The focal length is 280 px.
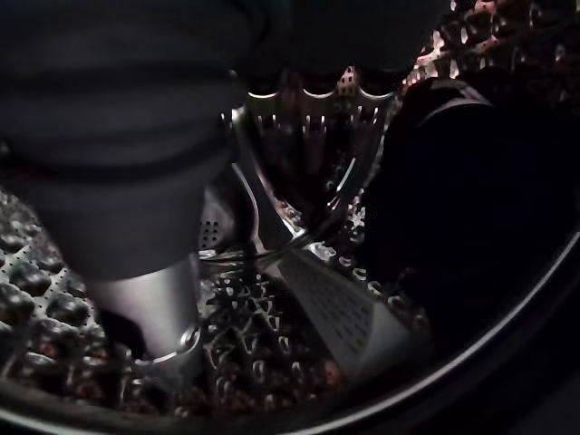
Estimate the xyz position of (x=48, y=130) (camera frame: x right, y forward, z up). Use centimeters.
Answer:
(-4.1, 5.1, 1.8)

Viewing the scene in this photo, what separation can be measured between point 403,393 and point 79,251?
0.494 ft

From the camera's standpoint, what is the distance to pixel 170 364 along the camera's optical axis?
9.8cm

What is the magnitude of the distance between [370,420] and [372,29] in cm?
15.4

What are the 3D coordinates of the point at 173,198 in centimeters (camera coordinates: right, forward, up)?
(-2.4, 6.7, 0.8)

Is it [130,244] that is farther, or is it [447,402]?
[447,402]

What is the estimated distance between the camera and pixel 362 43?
77 millimetres

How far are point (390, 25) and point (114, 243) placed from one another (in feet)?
0.290

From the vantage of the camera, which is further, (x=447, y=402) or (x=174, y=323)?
(x=447, y=402)

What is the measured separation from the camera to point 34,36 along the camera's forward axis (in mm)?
43

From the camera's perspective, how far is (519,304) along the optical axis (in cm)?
14.9

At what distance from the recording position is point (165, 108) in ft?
0.179

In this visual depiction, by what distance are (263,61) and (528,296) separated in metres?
0.173

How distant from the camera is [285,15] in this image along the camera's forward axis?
7.1 centimetres

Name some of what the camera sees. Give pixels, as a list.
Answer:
- dark mass (472, 181)

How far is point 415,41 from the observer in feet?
0.260

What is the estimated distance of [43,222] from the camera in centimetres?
6.5

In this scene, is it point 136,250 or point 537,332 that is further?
point 537,332
